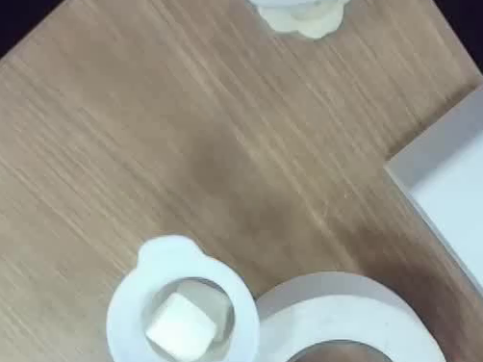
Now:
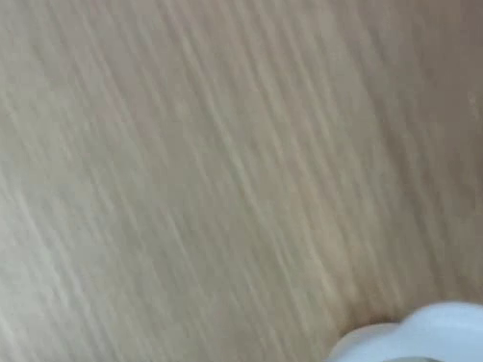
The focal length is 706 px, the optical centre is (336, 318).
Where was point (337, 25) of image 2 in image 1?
[85, 137]
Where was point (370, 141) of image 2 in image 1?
[130, 185]
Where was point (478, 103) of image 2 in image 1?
[174, 145]
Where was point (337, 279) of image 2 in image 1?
hidden
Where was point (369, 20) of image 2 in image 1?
[100, 129]
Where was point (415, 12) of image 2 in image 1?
[119, 116]
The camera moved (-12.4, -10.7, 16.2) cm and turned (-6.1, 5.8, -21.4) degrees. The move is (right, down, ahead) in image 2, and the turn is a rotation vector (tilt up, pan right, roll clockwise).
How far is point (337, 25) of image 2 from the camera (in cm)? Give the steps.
Match in image 1: (85, 137)
Lens distortion: small
With the camera's turn undone = (85, 137) rotated by (6.1, -5.8, 21.4) degrees = (97, -53)
Parallax in x = 97 - 337 = -240 px
Pixels from centre = 97 - 336 = -239 px
Depth = (focal length × move right - pixels from centre × move ahead) / parallax = (706 × (-12.4) - (-239) × 16.2) / (-240) = (-8754.4 - (-3871.8)) / (-240) = -4882.6 / (-240) = 20.3 cm
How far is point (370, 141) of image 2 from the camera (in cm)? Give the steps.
Match in image 1: (130, 185)
Lens distortion: small
With the camera's turn undone = (130, 185) rotated by (6.1, -5.8, 21.4) degrees = (126, 16)
Parallax in x = 126 - 370 = -244 px
Pixels from centre = 126 - 336 = -210 px
Depth = (focal length × move right - pixels from centre × move ahead) / parallax = (706 × (-12.4) - (-210) × 16.2) / (-244) = (-8754.4 - (-3402)) / (-244) = -5352.4 / (-244) = 21.9 cm
